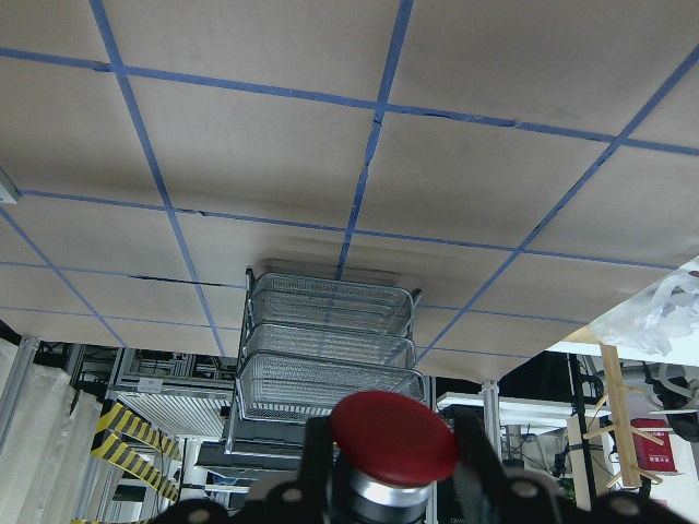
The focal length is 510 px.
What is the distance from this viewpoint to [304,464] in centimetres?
12.8

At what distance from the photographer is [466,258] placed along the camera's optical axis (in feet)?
2.437

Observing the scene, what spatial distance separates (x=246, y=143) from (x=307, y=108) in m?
0.090

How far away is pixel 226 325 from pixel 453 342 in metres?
0.487

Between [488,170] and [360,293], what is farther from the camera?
[360,293]

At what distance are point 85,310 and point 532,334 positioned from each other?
91.4 centimetres

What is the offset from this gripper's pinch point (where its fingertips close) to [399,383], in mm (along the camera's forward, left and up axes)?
(626, -60, -128)

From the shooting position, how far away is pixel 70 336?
1232 mm

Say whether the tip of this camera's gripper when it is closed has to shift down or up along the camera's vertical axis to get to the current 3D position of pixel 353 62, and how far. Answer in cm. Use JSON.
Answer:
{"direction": "up", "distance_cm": 23.1}

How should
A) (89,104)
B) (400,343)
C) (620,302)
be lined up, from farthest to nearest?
(620,302)
(400,343)
(89,104)

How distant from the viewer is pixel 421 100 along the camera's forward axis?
47.0 centimetres

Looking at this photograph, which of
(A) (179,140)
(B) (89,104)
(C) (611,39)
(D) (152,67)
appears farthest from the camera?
(A) (179,140)

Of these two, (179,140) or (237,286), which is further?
(237,286)

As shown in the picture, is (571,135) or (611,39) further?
(571,135)

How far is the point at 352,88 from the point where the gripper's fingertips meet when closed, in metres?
0.371

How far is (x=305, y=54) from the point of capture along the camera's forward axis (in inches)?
16.93

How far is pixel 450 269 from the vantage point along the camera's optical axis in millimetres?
775

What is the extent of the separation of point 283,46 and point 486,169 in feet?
0.838

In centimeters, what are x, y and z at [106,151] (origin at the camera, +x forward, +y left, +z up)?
(56.6, 27.5, 12.6)

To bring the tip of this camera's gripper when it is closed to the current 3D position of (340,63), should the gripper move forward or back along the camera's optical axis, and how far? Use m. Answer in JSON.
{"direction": "forward", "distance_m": 0.277}

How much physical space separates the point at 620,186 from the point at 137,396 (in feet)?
6.056

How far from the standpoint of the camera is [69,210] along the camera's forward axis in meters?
0.688

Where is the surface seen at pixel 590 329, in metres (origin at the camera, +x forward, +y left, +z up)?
(1.007, -0.473, -0.129)

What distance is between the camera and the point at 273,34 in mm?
414

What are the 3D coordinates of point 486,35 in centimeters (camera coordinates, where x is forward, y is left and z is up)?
(40.3, -10.7, 18.2)

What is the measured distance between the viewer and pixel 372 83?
454 mm

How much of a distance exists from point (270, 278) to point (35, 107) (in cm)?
39.6
